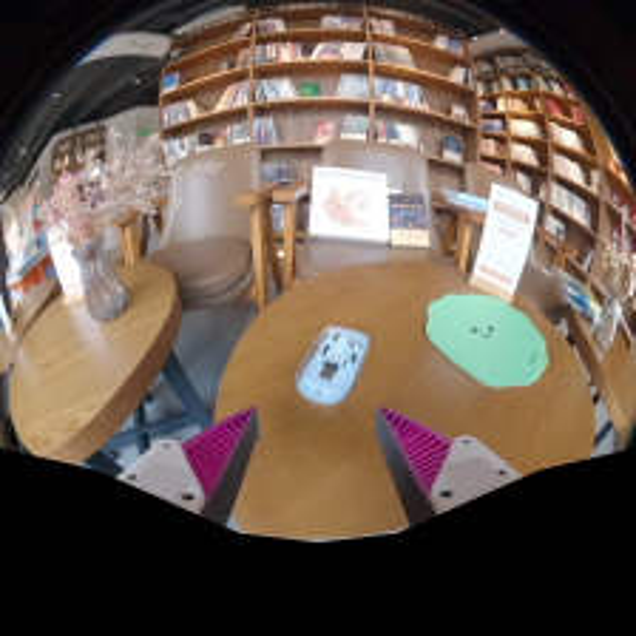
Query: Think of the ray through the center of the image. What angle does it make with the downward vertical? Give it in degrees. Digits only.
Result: 52
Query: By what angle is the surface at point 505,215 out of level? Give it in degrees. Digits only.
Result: 87
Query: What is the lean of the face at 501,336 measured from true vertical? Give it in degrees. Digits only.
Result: 90
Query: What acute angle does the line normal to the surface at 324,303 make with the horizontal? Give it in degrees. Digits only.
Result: 90
